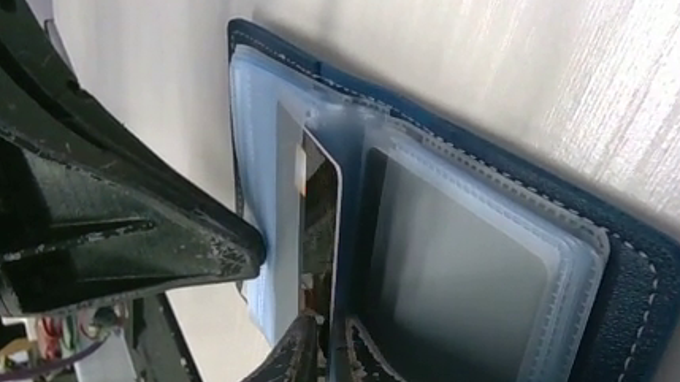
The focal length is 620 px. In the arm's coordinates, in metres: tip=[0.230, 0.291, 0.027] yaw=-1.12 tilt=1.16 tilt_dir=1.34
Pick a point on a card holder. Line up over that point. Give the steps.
Card holder: at (633, 316)
Going straight down, the gripper lands at: (382, 315)
Offset right in the picture ≈ 0.071 m
Offset up in the picture ≈ 0.025 m
Picture right, in the arm's axes = (cos(yaw), sin(yaw)) = (cos(-1.12), sin(-1.12)) = (0.436, -0.900)
Picture up, in the arm's axes = (-sin(yaw), cos(yaw)) = (0.900, 0.436)
Move = offset right × picture right + offset up × picture up = 0.071 × (0.436, -0.900) + 0.025 × (0.900, 0.436) = (0.053, -0.053) m
New position = tip + move = (0.230, 0.291) + (0.053, -0.053) = (0.283, 0.238) m
Distance to move = √(0.053² + (-0.053)²) = 0.075 m
Already lined up (within 0.02 m)? 0.075 ≥ 0.02, so no
